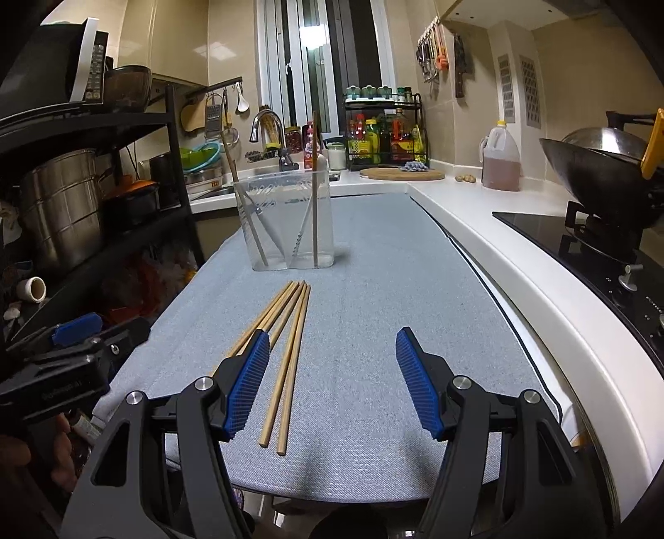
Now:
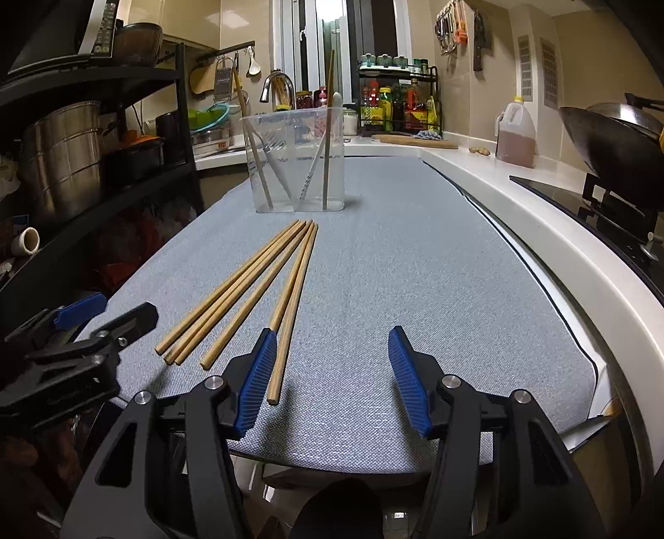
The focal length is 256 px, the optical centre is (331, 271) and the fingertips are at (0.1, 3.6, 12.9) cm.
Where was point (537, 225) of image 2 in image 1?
[514, 277]
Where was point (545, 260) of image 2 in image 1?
[521, 309]
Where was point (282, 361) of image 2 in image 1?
[286, 421]
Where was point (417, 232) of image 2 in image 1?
[402, 288]
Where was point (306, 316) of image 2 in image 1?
[303, 381]
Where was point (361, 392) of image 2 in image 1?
[348, 444]
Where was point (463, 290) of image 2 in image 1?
[442, 348]
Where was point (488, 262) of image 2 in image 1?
[468, 313]
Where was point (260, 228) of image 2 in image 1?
[258, 289]
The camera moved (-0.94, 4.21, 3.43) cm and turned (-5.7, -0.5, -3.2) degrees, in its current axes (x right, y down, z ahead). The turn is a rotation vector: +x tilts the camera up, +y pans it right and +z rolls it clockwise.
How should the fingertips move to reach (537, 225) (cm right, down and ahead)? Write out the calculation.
Match in image 1: (514, 277)
Lens distortion: too large to triangulate
Estimated depth ≈ 21.0 cm
Right of the camera ≈ 22.8 cm
Down from the camera ≈ -5.1 cm
From the fingertips = (right, down, depth) - fingertips = (22.8, -5.1, 21.0) - (0.1, 3.6, 12.9) = (22.7, -8.7, 8.1) cm
Between the fingers? no
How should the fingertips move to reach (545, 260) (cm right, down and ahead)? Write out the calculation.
Match in image 1: (521, 309)
Lens distortion: too large to triangulate
Estimated depth ≈ 19.7 cm
Right of the camera ≈ 22.5 cm
Down from the camera ≈ -1.2 cm
From the fingertips = (right, down, depth) - fingertips = (22.5, -1.2, 19.7) - (0.1, 3.6, 12.9) = (22.4, -4.8, 6.8) cm
Between the fingers? no
